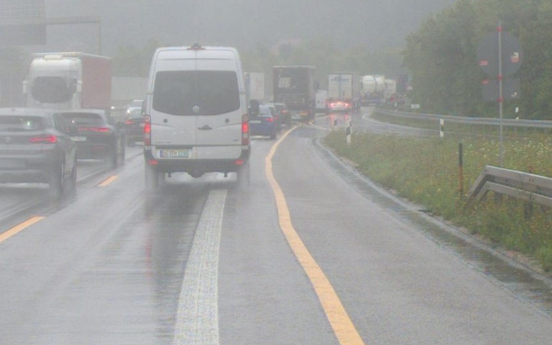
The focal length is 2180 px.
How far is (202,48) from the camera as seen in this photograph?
39385mm

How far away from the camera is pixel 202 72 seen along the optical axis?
130 ft

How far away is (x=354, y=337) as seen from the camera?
47.8ft

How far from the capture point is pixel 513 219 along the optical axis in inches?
983

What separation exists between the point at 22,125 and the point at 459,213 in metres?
9.75

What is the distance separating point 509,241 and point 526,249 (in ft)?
3.46

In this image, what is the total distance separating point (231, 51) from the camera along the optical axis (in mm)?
39379

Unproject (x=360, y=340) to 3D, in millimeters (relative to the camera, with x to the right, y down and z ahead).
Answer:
(548, 1094, 14328)

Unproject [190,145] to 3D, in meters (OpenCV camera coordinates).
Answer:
(-1.55, -0.48, 39.25)

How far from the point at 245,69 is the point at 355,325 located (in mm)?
24243

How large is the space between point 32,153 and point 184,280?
153 inches

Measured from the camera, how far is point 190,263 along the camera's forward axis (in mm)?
39337

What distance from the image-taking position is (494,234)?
26.6 m

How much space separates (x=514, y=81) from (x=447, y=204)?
390 centimetres

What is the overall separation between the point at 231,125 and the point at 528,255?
16.7 meters

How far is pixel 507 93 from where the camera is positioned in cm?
3491

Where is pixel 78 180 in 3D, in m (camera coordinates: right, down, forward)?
(-3.42, 0.14, 37.81)

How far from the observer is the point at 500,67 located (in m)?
34.9
